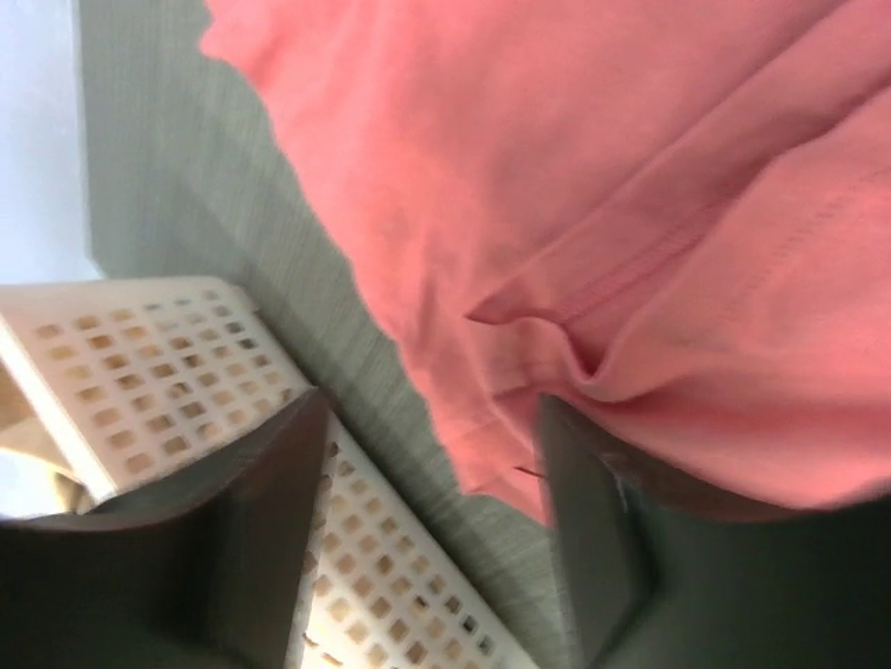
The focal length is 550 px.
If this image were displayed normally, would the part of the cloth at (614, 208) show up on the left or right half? right
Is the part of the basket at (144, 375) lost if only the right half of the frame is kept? yes
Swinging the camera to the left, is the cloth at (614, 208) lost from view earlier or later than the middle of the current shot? earlier
